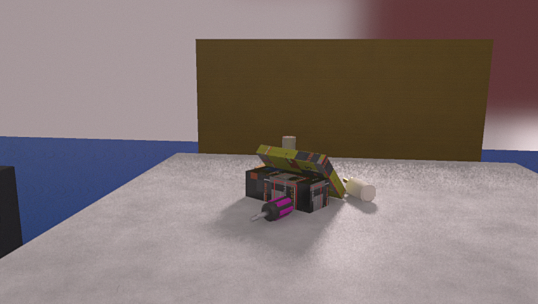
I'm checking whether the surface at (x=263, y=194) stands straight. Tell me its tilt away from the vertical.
0 deg
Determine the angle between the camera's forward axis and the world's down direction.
79 deg
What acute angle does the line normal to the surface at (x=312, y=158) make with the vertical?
44 deg
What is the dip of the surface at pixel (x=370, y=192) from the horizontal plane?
90 deg
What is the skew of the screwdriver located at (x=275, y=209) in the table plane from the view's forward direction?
37 deg
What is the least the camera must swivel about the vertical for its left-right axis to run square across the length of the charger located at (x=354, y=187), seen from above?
19 deg
